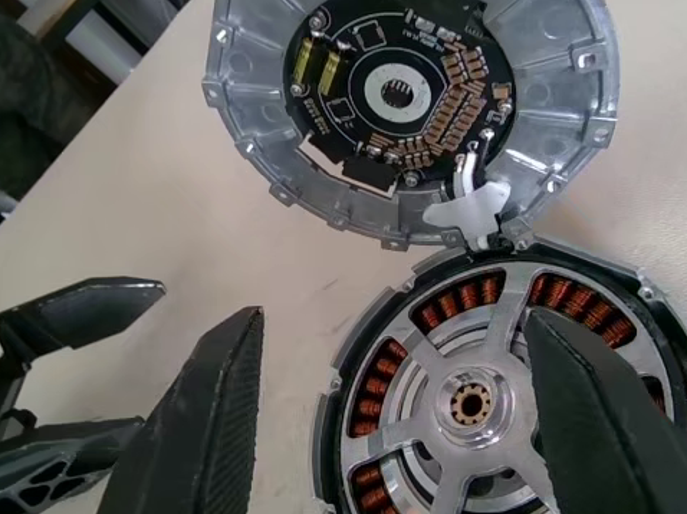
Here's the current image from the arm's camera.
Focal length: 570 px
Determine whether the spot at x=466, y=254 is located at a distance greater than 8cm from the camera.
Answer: yes
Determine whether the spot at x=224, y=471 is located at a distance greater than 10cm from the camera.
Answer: no
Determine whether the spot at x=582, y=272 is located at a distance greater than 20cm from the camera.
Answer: no
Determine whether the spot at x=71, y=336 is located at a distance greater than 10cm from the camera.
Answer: yes
